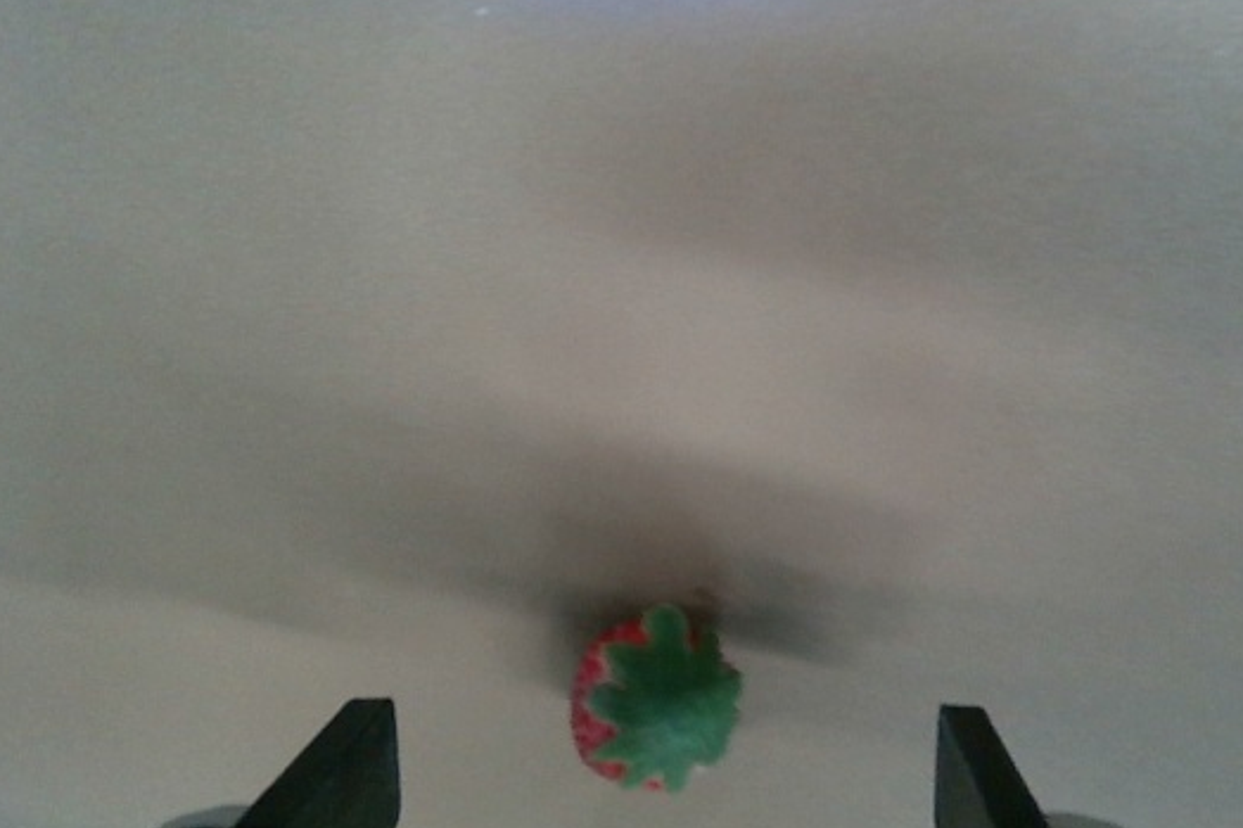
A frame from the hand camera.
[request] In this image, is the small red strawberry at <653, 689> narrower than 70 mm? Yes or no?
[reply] yes
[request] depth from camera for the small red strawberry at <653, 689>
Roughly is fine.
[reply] 161 mm
